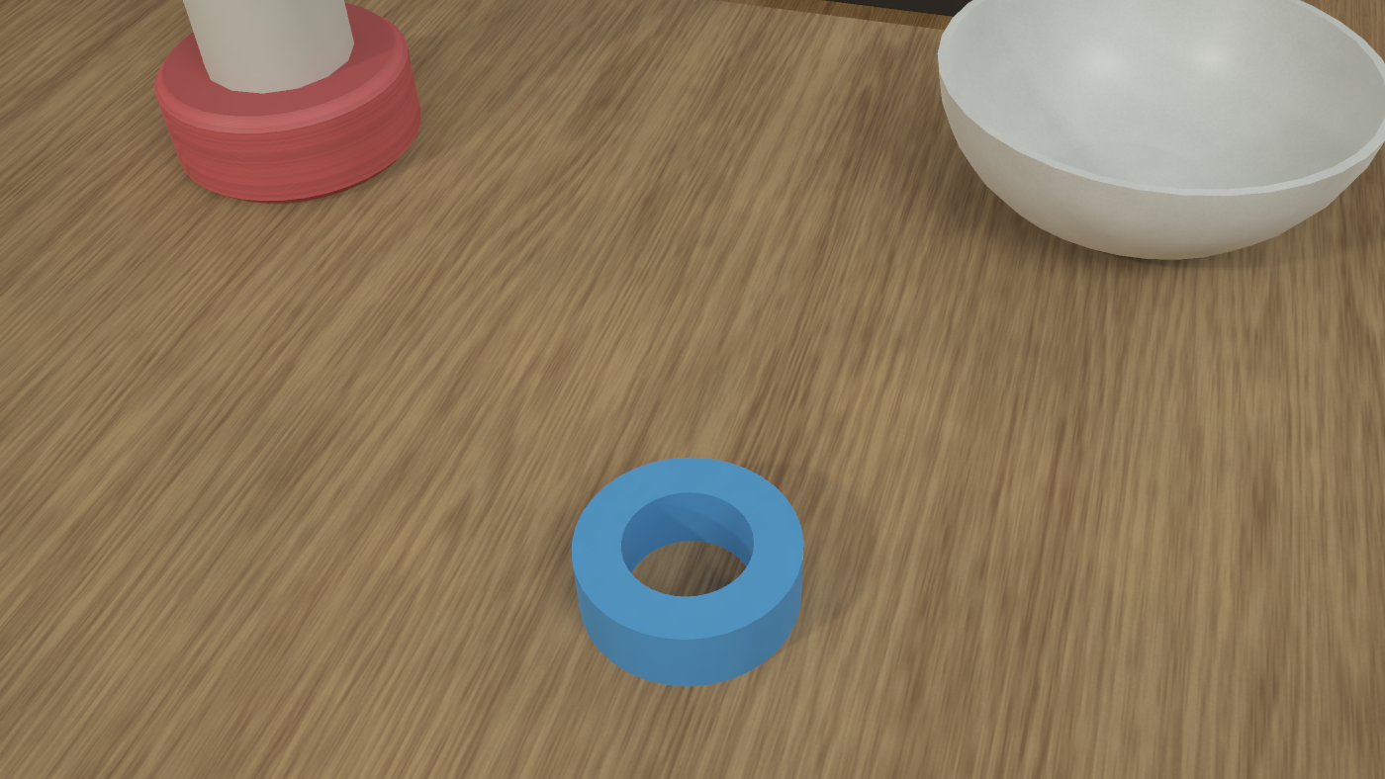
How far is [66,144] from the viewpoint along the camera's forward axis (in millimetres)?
481

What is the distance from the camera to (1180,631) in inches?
12.31

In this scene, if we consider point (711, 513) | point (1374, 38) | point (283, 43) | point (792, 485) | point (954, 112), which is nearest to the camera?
point (711, 513)

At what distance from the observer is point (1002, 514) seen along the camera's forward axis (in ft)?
1.116

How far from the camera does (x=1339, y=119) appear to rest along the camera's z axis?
1.353 feet

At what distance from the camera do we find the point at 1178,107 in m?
0.456

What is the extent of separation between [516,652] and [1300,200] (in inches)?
9.70

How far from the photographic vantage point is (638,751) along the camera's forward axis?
0.294 metres

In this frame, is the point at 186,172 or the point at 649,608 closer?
the point at 649,608

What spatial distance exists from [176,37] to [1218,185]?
0.409 metres

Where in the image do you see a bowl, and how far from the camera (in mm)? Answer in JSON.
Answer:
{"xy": [1161, 117], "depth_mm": 457}

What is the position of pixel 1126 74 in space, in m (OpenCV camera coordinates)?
(0.154, -0.112, 0.462)

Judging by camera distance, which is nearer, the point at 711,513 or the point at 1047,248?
the point at 711,513

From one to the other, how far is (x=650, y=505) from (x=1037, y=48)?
0.787ft

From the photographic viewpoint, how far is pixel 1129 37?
0.460 metres

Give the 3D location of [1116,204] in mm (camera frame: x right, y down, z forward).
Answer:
(119, -52, 365)

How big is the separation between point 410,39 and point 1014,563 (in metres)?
0.337

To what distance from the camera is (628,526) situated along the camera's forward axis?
31.9 cm
